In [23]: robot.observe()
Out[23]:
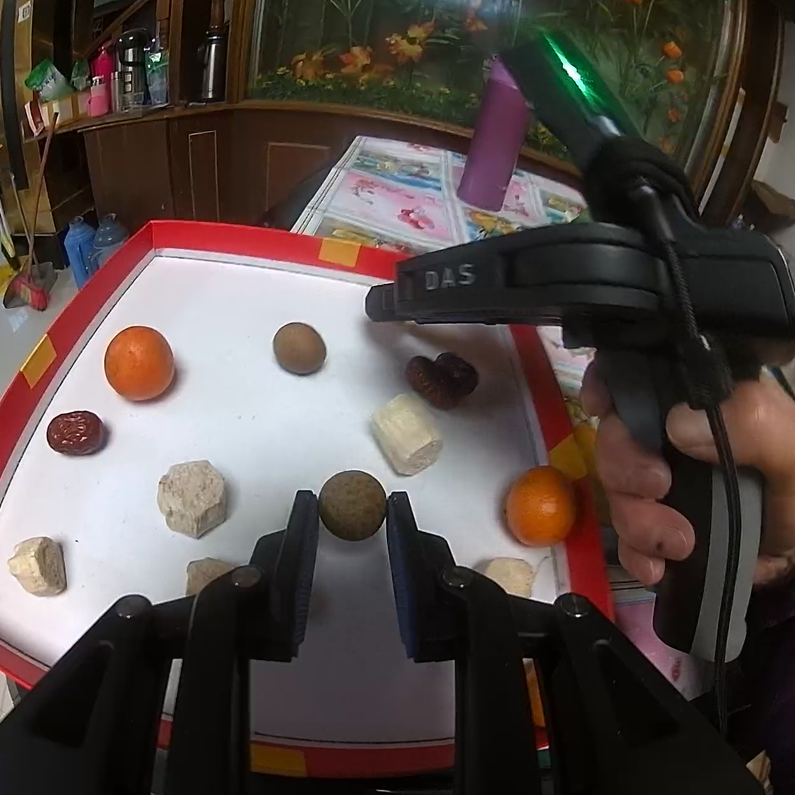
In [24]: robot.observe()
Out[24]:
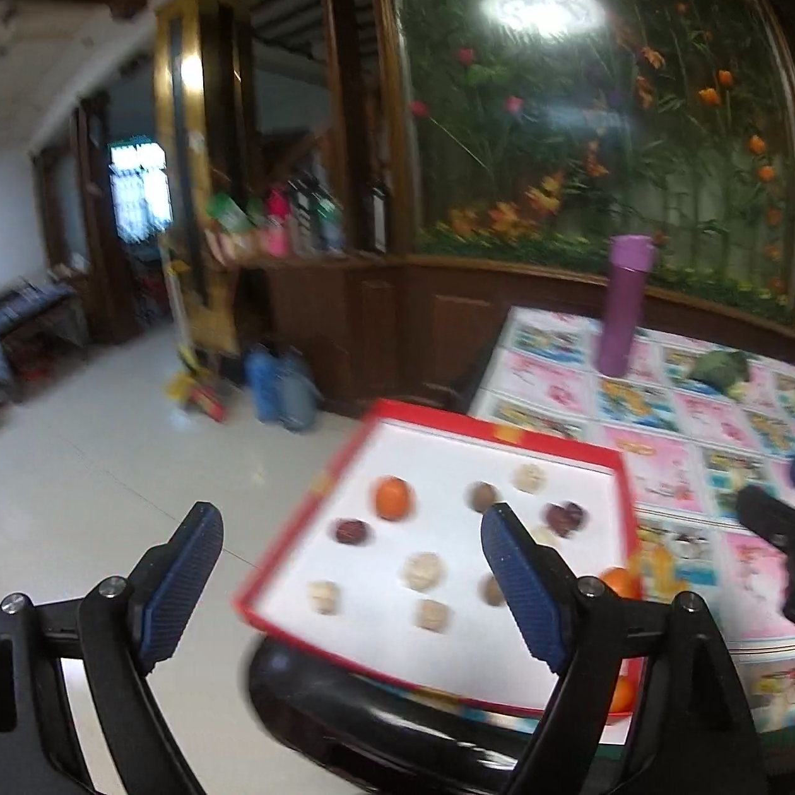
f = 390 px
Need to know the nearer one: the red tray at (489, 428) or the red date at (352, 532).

The red date

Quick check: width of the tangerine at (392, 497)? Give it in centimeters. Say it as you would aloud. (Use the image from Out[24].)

Three centimetres

